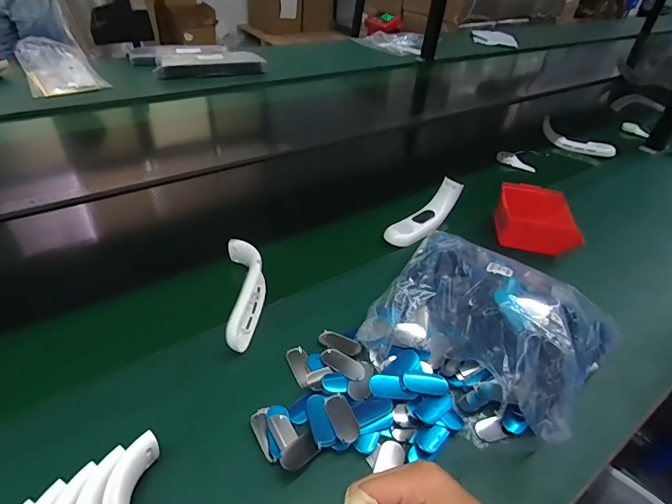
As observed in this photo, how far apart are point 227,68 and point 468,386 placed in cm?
117.2

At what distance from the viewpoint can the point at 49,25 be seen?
198.9cm

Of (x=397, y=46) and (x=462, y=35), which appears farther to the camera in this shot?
(x=462, y=35)

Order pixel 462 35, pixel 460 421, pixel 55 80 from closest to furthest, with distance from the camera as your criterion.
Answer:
pixel 460 421 < pixel 55 80 < pixel 462 35

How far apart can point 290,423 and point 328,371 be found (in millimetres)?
78

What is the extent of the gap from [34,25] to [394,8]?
1840 millimetres

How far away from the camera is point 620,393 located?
49.3cm

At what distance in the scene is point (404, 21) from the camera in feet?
7.93

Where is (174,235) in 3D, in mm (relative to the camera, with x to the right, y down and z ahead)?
(-515, -54, 1315)

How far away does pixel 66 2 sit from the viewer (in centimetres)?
202.1

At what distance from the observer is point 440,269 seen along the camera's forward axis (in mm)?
550

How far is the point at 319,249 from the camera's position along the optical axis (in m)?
0.75

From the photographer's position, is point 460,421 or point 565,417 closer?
point 565,417

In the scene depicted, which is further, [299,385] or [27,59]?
[27,59]

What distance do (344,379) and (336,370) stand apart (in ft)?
0.05

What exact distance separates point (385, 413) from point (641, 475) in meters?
1.10

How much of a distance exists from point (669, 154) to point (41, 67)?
167.0 cm

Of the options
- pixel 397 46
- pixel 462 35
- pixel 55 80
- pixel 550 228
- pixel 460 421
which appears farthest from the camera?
pixel 462 35

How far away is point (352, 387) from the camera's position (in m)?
0.47

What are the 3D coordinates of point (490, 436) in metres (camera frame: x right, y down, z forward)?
(0.172, 0.206, 0.460)

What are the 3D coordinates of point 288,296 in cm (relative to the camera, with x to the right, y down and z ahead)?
(-8.7, 8.3, 75.8)

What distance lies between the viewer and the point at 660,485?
108.0 cm

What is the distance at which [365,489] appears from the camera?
0.25m
